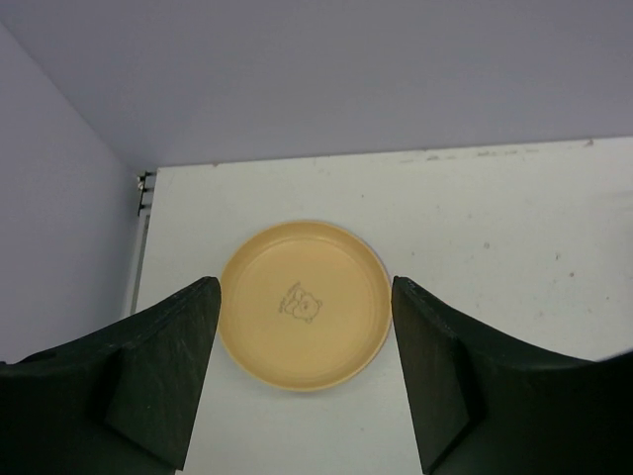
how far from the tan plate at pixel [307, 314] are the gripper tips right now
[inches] About 11.8 inches
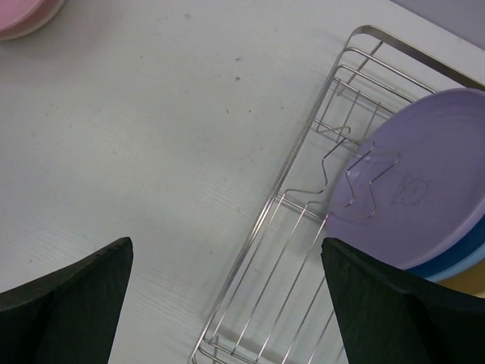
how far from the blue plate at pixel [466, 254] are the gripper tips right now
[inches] About 7.9 inches
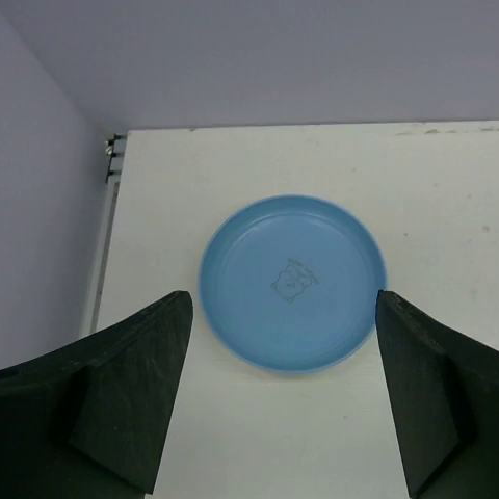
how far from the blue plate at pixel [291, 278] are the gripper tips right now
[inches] About 12.3 inches
